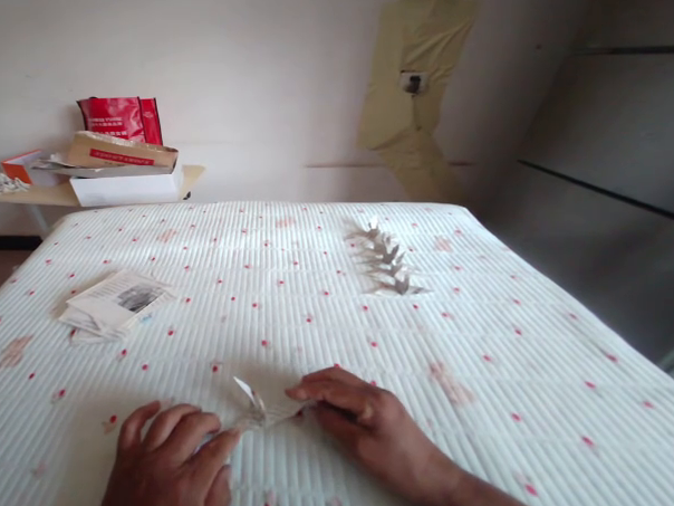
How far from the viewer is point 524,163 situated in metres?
1.136

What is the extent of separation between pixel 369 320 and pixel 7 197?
1149mm

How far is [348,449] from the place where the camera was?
32.0cm

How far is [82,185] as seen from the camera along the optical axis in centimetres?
76.4

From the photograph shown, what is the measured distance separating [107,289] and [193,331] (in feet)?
0.501

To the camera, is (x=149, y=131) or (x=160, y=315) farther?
(x=149, y=131)

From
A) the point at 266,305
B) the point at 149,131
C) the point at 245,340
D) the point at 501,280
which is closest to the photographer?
the point at 245,340

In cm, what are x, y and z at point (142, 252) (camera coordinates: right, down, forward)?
(-33.4, 0.8, 56.0)

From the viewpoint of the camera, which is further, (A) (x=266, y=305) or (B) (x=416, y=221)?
(B) (x=416, y=221)

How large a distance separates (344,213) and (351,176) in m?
0.784

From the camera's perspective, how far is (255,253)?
0.604m

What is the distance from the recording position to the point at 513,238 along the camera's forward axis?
1.597m

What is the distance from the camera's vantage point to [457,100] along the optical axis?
1266mm

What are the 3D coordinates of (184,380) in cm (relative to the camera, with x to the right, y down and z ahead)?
(-16.5, 18.6, 38.7)

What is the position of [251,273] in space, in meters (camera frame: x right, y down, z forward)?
(-0.133, 0.046, 0.559)

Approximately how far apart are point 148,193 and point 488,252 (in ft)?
2.514

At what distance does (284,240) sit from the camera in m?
0.645

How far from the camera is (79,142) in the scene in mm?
723

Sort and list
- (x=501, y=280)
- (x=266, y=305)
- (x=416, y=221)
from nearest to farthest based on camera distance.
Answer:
(x=266, y=305)
(x=501, y=280)
(x=416, y=221)

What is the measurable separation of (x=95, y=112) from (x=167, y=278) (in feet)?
2.766

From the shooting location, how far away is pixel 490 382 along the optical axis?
1.518 ft

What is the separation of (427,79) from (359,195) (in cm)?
58.3
